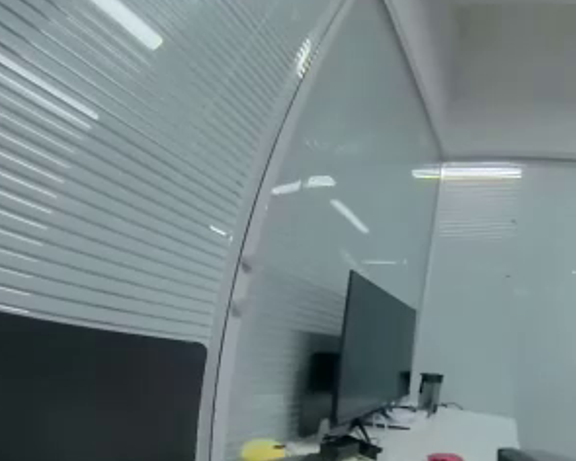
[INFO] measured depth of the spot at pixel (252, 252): 66.1 centimeters
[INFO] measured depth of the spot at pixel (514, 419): 96.9 centimeters
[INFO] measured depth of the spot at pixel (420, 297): 155.3 centimeters
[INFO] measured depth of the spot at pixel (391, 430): 79.4 centimeters
